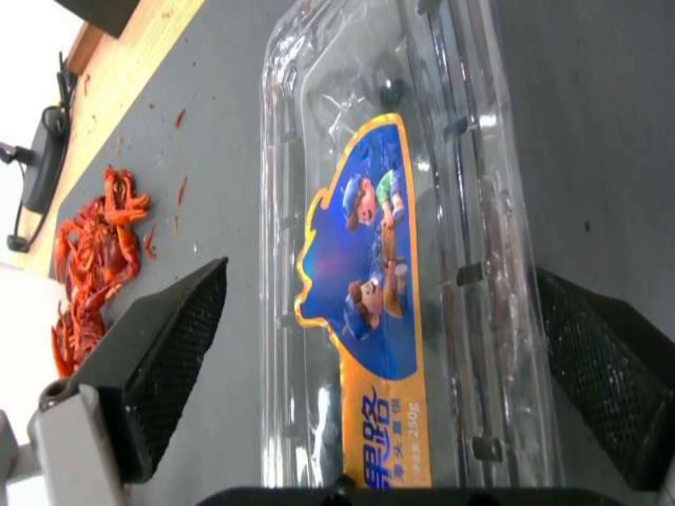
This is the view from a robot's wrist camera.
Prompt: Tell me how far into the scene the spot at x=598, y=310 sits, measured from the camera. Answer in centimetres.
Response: Roughly 8.5 centimetres.

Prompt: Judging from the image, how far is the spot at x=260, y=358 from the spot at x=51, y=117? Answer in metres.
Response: Roughly 0.609 metres.

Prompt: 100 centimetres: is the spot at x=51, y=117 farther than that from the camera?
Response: No.

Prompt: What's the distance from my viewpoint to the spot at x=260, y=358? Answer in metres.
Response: Roughly 0.194 metres.

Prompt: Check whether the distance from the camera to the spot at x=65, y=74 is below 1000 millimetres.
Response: Yes.

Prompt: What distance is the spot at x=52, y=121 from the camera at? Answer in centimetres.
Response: Roughly 56.4 centimetres.

